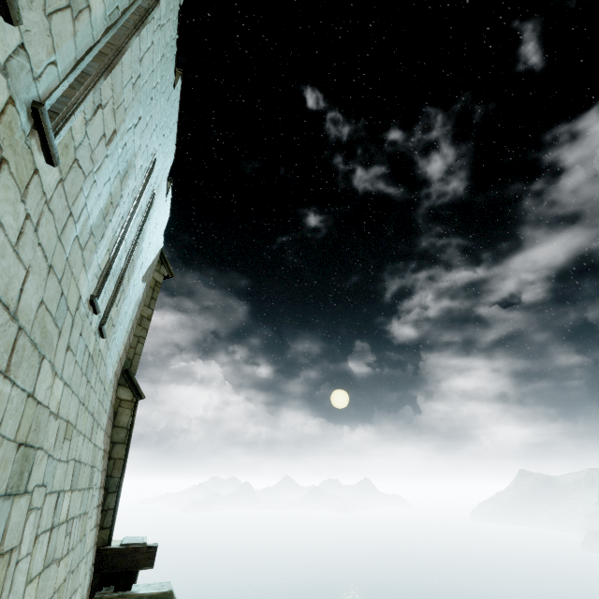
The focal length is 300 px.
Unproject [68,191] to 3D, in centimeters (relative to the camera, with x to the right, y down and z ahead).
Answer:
(-225, -106, 292)

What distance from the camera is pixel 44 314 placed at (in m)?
2.64

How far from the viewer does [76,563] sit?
189 inches

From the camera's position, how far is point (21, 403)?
7.59 feet

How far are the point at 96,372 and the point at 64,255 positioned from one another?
2.96 m

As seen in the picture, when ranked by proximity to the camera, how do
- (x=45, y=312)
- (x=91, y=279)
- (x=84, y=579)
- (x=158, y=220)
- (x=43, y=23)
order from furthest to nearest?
(x=158, y=220)
(x=84, y=579)
(x=91, y=279)
(x=45, y=312)
(x=43, y=23)

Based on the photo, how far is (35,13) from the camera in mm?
1933

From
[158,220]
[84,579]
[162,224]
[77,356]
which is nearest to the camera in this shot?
[77,356]

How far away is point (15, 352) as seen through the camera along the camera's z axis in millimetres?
2150

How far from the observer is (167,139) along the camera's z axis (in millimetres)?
7113

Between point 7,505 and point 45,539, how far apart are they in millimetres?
1438

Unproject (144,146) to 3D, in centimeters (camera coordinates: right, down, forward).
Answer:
(-273, -269, 527)

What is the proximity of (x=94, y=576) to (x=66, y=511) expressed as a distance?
4670 mm

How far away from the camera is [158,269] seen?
1041 cm

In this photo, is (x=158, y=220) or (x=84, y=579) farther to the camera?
(x=158, y=220)

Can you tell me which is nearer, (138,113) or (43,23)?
(43,23)

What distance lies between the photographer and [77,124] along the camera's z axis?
2781mm

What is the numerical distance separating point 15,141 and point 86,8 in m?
1.53

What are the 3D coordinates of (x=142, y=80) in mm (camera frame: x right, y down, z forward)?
(-2272, -3180, 4340)

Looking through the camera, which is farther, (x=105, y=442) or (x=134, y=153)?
(x=105, y=442)

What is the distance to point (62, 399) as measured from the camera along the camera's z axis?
3.35m

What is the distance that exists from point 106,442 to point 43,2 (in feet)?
25.7

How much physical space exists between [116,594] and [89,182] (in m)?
8.58
